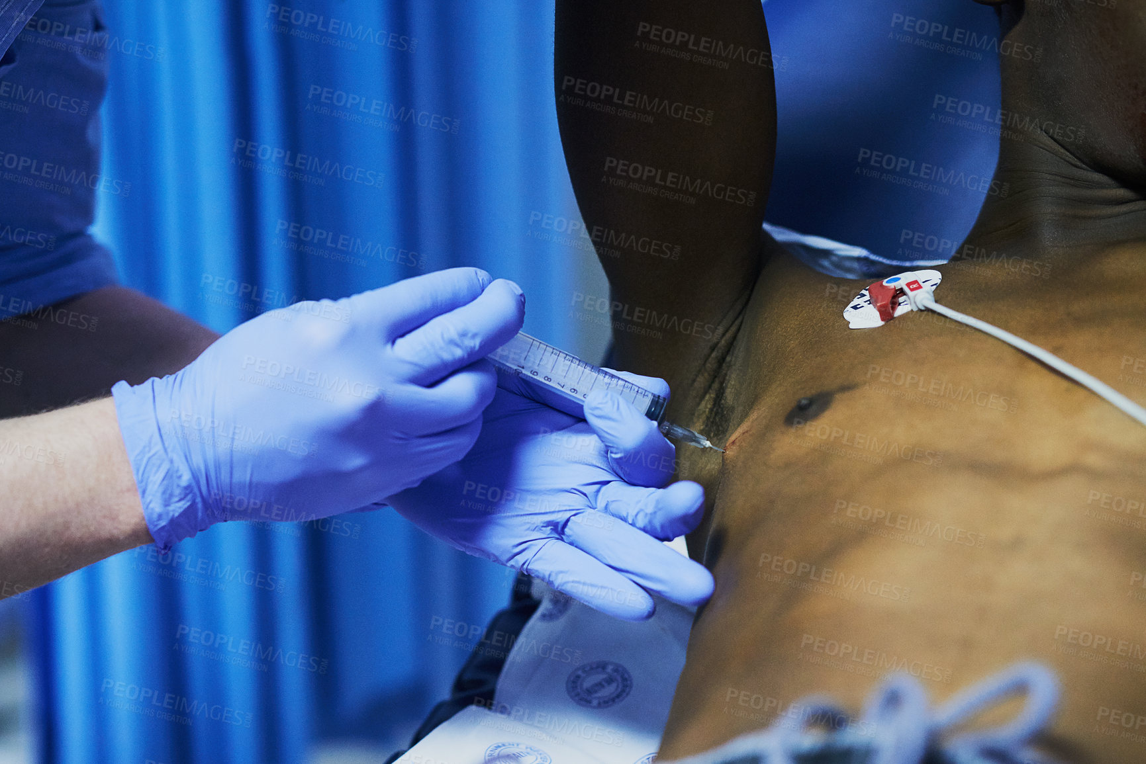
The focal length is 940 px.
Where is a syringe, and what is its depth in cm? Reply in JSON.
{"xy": [578, 383], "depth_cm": 37.9}
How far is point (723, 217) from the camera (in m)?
0.440
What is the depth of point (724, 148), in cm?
43.4
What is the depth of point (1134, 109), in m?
0.347
